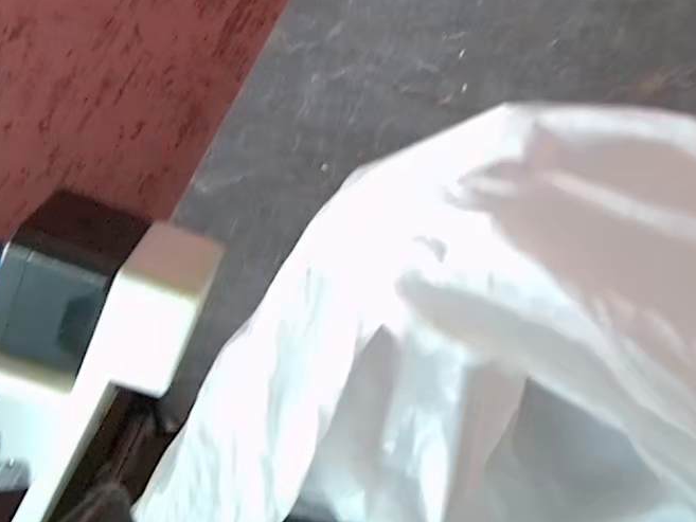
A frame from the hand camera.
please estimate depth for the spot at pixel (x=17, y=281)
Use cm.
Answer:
It's about 18.7 cm away.
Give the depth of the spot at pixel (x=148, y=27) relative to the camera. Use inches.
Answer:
About 27.1 in.
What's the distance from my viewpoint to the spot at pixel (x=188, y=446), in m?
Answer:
Somewhere near 0.208 m.
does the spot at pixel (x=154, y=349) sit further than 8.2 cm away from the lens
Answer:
yes
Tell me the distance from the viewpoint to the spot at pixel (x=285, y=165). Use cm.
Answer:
Close to 62.7 cm.
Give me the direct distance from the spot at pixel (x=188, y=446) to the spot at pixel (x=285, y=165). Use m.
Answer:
~0.436 m
